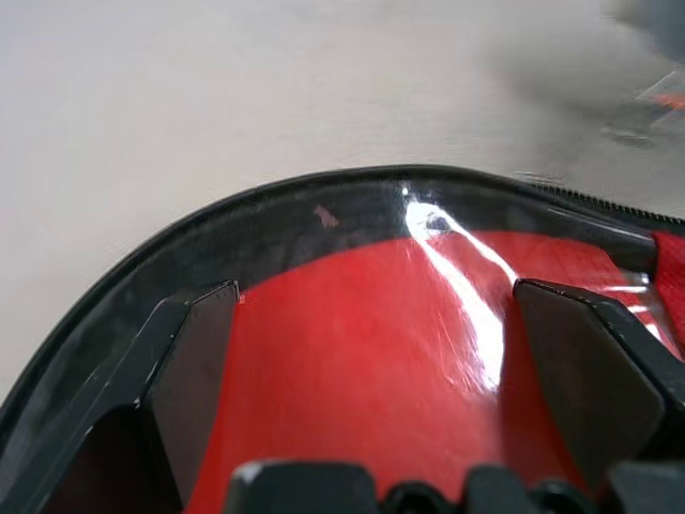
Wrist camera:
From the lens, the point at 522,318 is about 100 millimetres away.
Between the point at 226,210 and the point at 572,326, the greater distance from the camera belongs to the point at 226,210.
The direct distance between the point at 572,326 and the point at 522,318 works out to 23 millimetres.
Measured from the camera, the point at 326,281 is 109 millimetres away.
